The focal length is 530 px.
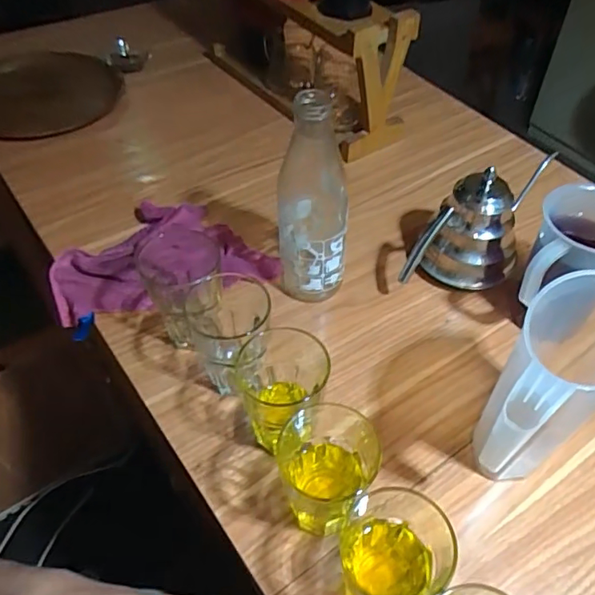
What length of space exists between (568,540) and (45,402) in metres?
1.33

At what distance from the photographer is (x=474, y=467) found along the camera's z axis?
0.55m

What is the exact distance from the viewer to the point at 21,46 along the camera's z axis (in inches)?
44.66

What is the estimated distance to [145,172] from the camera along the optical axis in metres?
0.91

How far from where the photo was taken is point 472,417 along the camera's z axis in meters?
0.60

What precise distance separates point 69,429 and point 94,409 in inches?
3.70

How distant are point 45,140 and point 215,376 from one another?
0.61 meters

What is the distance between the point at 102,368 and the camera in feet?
4.60

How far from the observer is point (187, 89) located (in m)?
1.09

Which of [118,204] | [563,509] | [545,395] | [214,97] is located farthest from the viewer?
[214,97]

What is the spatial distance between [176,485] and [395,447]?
1168 millimetres

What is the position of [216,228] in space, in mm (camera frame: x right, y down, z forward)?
(-114, -97, 781)

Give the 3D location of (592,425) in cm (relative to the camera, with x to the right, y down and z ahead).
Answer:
(34.6, 15.0, 58.3)

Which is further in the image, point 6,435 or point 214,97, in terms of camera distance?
point 6,435

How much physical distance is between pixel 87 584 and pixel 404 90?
3.488ft

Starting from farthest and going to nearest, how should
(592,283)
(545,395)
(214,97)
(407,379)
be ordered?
(214,97), (407,379), (592,283), (545,395)

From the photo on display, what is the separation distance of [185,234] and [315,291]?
0.21 m

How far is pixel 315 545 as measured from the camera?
0.51 metres

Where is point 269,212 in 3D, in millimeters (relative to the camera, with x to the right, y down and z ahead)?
(-43, -136, 873)

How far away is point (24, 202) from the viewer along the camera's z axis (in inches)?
33.82

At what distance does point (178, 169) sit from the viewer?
2.981 feet

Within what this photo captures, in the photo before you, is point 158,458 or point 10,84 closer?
point 10,84

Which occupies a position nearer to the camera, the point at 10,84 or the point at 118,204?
the point at 118,204
